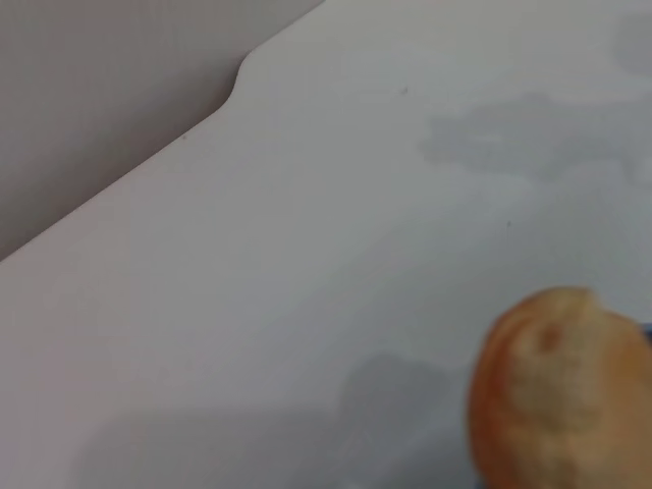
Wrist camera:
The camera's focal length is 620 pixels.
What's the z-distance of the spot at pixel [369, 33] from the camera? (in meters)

around 0.419m

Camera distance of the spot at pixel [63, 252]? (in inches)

around 12.1in

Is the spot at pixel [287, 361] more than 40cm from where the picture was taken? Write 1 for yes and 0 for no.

0

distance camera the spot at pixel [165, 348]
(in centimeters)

around 27.7cm

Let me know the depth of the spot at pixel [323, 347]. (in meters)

around 0.278m

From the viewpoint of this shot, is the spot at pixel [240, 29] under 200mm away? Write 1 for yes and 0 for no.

0

